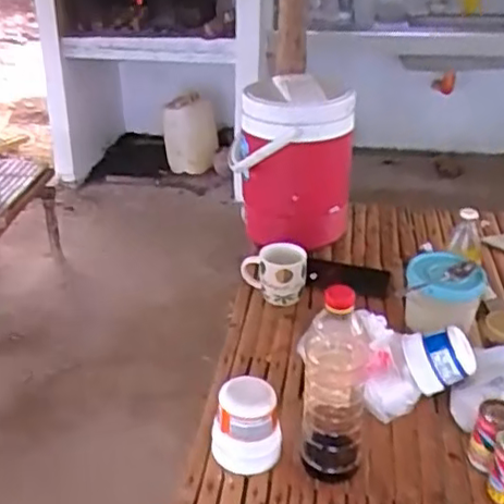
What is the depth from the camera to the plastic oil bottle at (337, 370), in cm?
85.6
